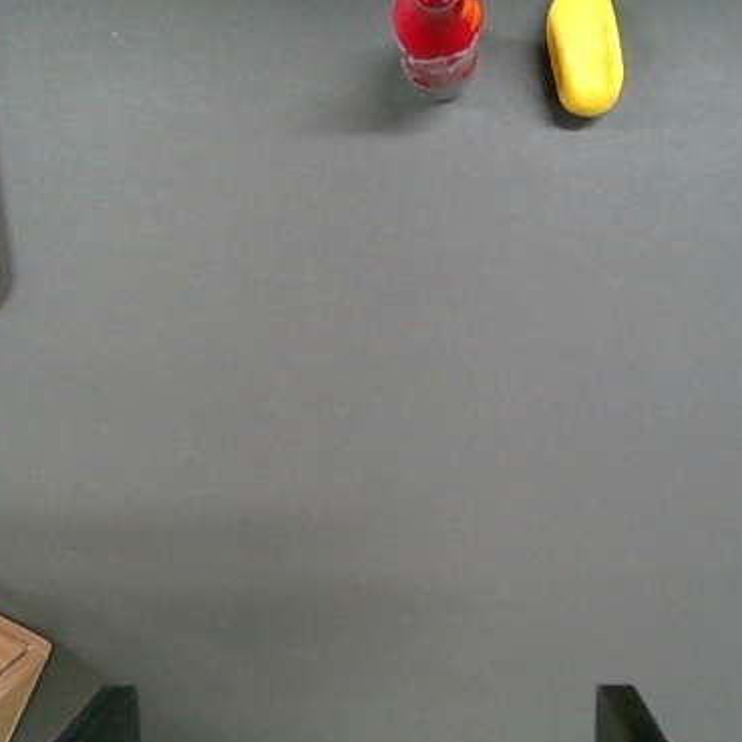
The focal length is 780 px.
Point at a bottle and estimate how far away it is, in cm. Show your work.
Position in the image: (437, 27)
Endpoints: (393, 26), (481, 26)
Size in pixels = 481 − 393 = 88 px
Physical size ≈ 5.0 cm
Depth = focal length × physical size ÷ size in pixels = 780 × 5.0 ÷ 88 = 44.3 cm
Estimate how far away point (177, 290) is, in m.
0.585
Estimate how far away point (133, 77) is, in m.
0.556
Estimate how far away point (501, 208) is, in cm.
56.8
